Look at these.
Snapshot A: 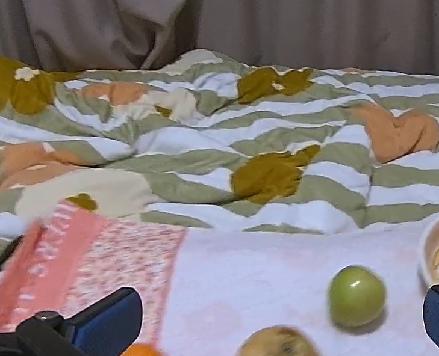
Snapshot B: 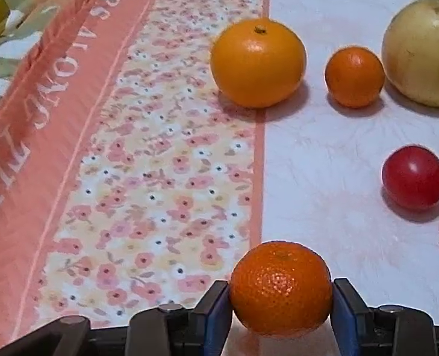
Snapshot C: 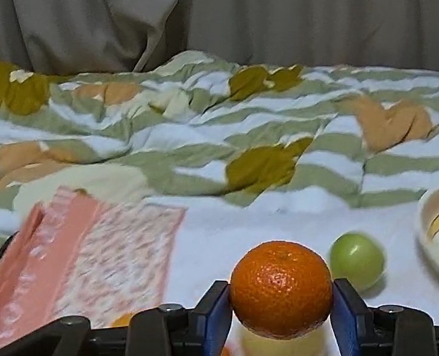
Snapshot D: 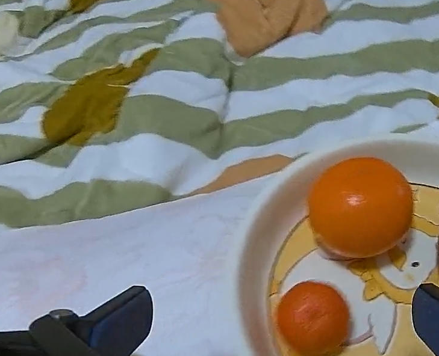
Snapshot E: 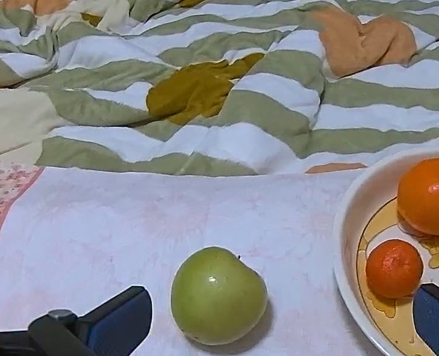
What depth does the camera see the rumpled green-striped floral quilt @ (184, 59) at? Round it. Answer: 83 cm.
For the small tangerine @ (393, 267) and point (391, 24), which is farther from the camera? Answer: Point (391, 24).
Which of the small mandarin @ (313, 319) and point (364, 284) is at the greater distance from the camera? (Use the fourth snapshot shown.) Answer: Point (364, 284).
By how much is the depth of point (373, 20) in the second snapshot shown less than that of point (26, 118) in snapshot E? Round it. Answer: 36 cm.
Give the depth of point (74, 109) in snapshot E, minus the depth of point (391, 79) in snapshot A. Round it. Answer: -59 cm.
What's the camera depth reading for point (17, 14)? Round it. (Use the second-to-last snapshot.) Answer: 89 cm.
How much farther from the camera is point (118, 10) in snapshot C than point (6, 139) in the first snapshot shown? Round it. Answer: 29 cm.
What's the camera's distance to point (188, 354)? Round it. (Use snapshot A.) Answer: 38 cm.
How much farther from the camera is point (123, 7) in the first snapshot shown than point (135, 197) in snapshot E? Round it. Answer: 98 cm.
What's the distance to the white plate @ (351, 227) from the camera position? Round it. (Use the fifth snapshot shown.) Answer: 29 cm.
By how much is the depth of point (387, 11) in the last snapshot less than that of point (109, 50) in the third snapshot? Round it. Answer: 53 cm.
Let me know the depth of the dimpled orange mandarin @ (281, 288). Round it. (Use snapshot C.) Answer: 13 cm.
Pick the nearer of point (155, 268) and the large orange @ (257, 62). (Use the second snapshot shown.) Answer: Point (155, 268).
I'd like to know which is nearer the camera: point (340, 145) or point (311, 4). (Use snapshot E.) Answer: Point (340, 145).
